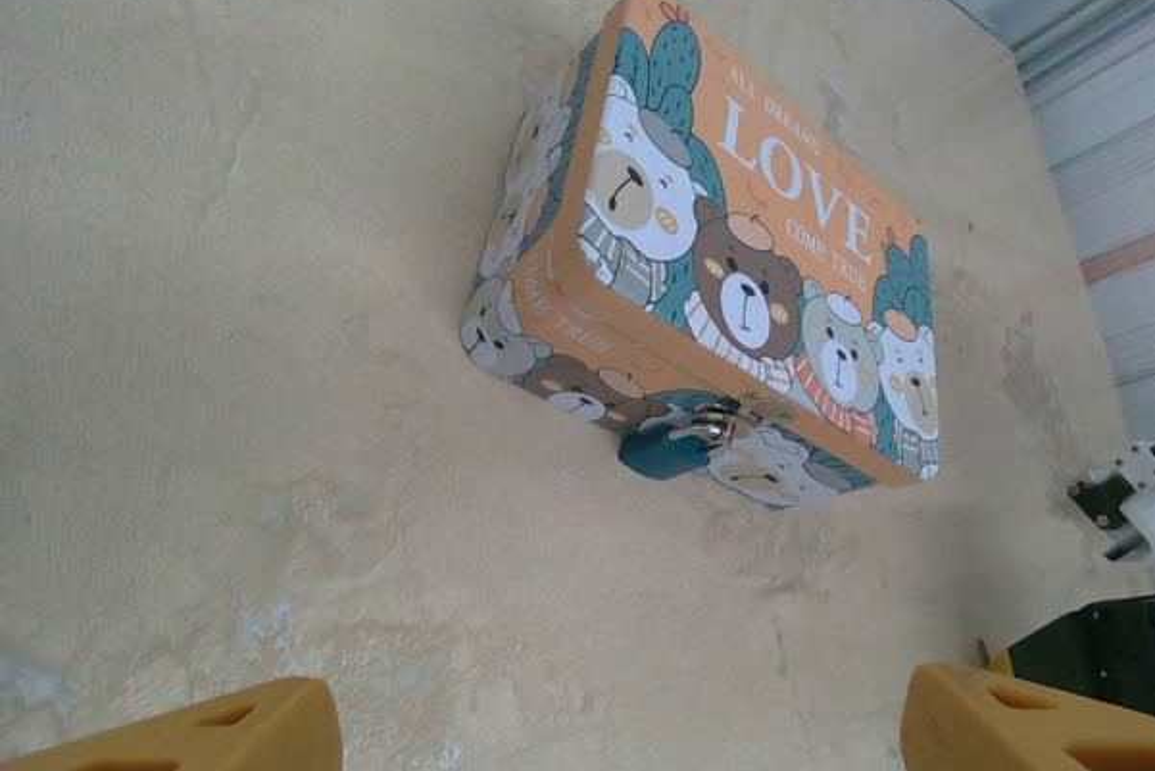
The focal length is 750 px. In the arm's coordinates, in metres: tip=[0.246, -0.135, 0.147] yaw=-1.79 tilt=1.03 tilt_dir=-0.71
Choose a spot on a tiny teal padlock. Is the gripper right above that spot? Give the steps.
Tiny teal padlock: at (663, 452)
Spot straight below the gripper: (291, 720)
Offset right in the image ≈ 0.110 m
Offset up in the image ≈ 0.094 m
Image right, in the arm's axes = (cos(yaw), sin(yaw)) = (cos(-1.79), sin(-1.79)) = (-0.217, -0.976)
Image up, in the arm's axes = (-sin(yaw), cos(yaw)) = (0.976, -0.217)
Move = offset right * image right + offset up * image up = 0.110 * (-0.217, -0.976) + 0.094 * (0.976, -0.217) = (0.068, -0.128) m
Target = tip + move = (0.246, -0.135) + (0.068, -0.128) = (0.314, -0.263) m
Length of the move = sqrt(0.068^2 + (-0.128)^2) = 0.145 m
Lined up (within 0.02 m)? 0.145 >= 0.02, so no
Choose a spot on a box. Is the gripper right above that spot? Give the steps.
Box: at (688, 250)
Spot straight below the gripper: (291, 720)
Offset right in the image ≈ 0.073 m
Offset up in the image ≈ 0.134 m
Image right, in the arm's axes = (cos(yaw), sin(yaw)) = (cos(-1.79), sin(-1.79)) = (-0.217, -0.976)
Image up, in the arm's axes = (-sin(yaw), cos(yaw)) = (0.976, -0.217)
Move = offset right * image right + offset up * image up = 0.073 * (-0.217, -0.976) + 0.134 * (0.976, -0.217) = (0.115, -0.100) m
Target = tip + move = (0.246, -0.135) + (0.115, -0.100) = (0.361, -0.235) m
Length of the move = sqrt(0.115^2 + (-0.100)^2) = 0.152 m
Lined up (within 0.02 m)? 0.152 >= 0.02, so no
